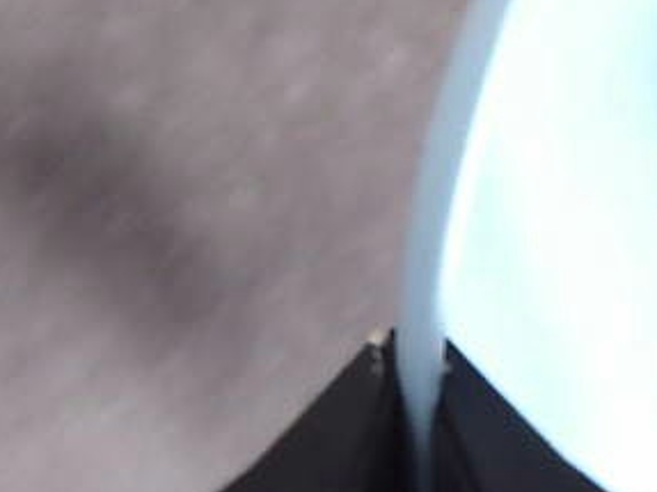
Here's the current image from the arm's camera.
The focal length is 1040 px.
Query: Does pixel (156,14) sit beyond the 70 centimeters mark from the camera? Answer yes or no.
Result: no
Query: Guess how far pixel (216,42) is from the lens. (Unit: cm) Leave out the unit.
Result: 30.8
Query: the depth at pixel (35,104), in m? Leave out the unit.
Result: 0.283
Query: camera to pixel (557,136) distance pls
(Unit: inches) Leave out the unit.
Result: 5.9
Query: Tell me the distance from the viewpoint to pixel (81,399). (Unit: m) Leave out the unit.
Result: 0.274
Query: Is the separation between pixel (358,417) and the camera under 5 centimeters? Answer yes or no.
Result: no
